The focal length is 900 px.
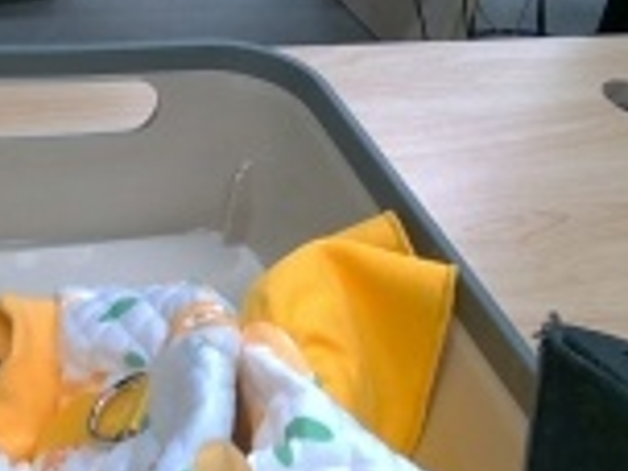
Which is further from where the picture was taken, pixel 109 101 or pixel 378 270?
pixel 109 101

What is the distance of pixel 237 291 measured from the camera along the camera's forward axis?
1.222ft

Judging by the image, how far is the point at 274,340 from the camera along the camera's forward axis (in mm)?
232

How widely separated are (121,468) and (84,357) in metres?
0.07

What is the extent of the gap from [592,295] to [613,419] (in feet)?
1.16

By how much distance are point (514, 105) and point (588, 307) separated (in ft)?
0.60

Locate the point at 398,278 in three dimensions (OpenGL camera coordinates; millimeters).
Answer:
(23, -13, -262)

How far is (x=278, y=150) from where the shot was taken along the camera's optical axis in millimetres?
364

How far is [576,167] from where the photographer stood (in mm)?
520

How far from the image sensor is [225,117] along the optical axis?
1.197 ft

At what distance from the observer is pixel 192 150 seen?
37.0cm

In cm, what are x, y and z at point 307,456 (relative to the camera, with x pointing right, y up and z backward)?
(-0.2, -5.0, -20.1)

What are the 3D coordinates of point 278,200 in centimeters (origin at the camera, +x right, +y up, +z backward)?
(-1.6, 1.4, -37.0)

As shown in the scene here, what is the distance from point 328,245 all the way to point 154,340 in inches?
2.25

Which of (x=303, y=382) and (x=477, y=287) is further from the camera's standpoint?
(x=477, y=287)

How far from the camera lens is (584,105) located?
58.4 centimetres

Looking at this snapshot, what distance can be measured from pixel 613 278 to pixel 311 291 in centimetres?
23.9

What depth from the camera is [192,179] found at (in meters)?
0.38

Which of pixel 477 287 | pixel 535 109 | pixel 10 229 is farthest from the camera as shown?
pixel 535 109

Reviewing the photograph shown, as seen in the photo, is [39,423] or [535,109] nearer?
[39,423]

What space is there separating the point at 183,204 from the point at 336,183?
0.277 feet

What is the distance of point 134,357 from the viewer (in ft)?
0.84

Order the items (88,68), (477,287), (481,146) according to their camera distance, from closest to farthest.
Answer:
(477,287)
(88,68)
(481,146)
